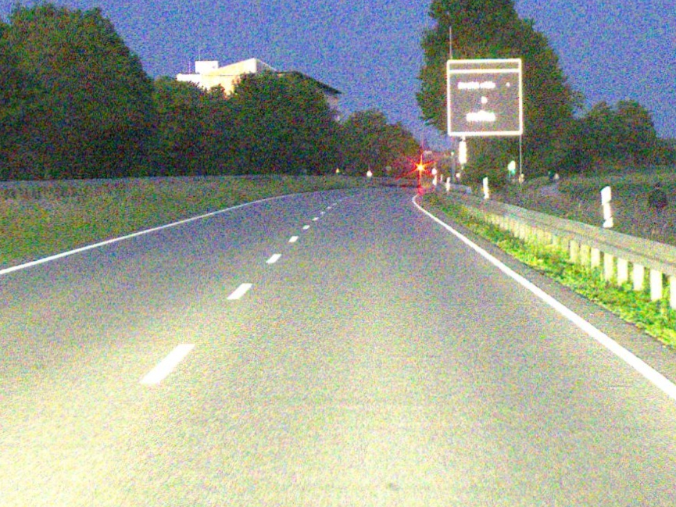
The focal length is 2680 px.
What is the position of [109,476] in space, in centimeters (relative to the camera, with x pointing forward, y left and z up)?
(1333, 113, -110)

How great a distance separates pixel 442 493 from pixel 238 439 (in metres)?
2.70

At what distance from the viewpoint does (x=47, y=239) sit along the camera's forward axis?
151ft

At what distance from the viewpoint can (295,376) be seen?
19.6 meters

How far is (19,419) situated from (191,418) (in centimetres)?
104

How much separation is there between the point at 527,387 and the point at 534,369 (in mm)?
1542

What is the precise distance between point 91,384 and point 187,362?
72.0 inches

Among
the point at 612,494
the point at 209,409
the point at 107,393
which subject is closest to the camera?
the point at 612,494

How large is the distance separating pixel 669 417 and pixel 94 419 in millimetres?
3492

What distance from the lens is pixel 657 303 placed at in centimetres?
2934

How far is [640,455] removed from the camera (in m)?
14.3

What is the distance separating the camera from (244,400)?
17.6 m

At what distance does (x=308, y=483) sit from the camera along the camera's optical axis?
1302 centimetres

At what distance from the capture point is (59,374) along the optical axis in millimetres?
19580

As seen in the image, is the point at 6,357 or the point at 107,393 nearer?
the point at 107,393

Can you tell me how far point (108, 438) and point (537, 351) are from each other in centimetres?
758

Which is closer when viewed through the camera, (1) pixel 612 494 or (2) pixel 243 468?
(1) pixel 612 494

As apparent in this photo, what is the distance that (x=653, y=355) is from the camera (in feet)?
70.9

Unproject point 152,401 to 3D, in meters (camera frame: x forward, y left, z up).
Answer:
(17.46, 1.21, -0.95)

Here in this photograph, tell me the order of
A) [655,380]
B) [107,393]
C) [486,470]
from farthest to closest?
[655,380] → [107,393] → [486,470]

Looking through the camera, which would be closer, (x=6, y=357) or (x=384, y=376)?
(x=384, y=376)

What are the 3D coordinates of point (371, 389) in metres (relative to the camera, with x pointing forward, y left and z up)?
(18.31, -0.23, -0.92)

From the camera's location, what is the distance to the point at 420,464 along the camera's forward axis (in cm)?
1384
